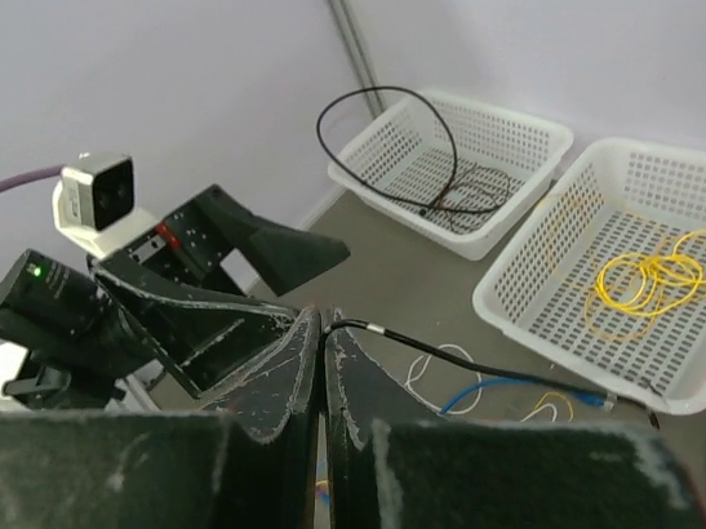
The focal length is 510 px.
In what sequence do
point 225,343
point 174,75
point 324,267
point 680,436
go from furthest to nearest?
point 174,75 → point 680,436 → point 324,267 → point 225,343

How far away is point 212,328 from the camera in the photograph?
0.285m

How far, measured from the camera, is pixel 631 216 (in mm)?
750

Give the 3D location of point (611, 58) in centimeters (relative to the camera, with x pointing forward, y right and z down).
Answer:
(66.5, 34.0, -27.1)

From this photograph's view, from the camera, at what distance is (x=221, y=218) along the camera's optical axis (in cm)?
35.6

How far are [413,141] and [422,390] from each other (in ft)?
1.683

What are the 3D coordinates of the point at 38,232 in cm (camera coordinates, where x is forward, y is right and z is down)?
(71.7, -46.0, -4.6)

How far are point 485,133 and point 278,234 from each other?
0.639m

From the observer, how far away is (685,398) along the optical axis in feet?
1.740

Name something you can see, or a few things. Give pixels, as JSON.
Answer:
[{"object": "thin black cable", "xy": [487, 369]}]

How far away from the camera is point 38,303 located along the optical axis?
1.083ft

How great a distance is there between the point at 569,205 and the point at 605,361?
21.8 centimetres

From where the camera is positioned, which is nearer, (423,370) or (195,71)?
(423,370)

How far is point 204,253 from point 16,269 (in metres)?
0.130

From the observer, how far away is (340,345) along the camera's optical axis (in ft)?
0.365

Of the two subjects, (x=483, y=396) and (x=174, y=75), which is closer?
(x=483, y=396)

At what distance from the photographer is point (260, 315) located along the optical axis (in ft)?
0.915

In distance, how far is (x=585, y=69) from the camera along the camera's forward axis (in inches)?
27.63
